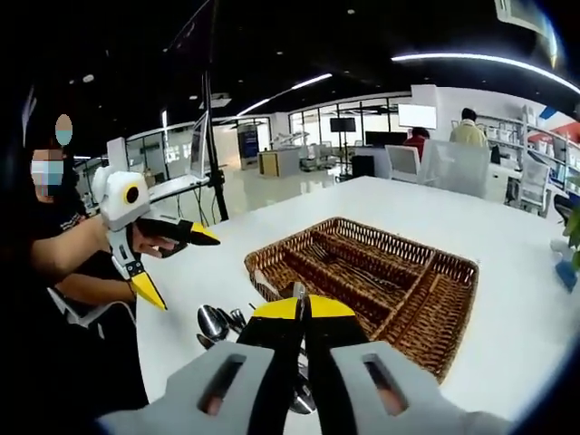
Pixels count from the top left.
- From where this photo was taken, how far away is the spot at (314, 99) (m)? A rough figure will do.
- 5.22 m
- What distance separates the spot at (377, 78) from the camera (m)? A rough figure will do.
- 3.63 m
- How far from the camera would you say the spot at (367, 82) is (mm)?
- 3989 mm
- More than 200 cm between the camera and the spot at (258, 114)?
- yes
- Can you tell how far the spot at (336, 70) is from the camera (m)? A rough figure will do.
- 3.43 m
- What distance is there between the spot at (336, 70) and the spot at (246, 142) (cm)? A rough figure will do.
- 339 cm
